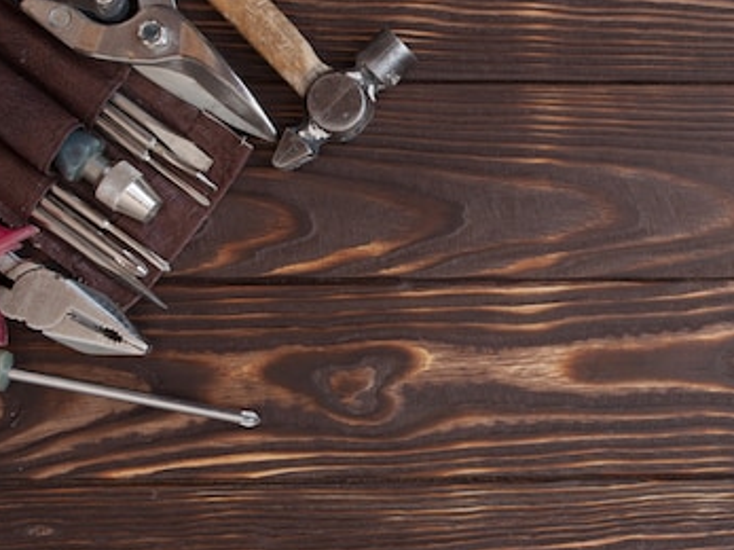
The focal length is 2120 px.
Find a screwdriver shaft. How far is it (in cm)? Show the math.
Position in the image: (136, 398)
Opposite edges: (9, 373), (259, 422)
Apparent size = √((259 − 9)² + (422 − 373)²) = 255 px
Physical size ≈ 12.6 cm
Distance = focal length × physical size / apparent size = 2120 × 12.6 / 255 = 104.8 cm
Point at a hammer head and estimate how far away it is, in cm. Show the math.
Position in the image: (345, 100)
Opposite edges: (278, 168), (402, 43)
Apparent size = √((402 − 278)² + (168 − 43)²) = 176 px
Physical size ≈ 8.8 cm
Distance = focal length × physical size / apparent size = 2120 × 8.8 / 176 = 106.0 cm
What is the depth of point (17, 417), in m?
1.057
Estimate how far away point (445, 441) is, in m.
1.071
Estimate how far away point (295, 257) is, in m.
1.071
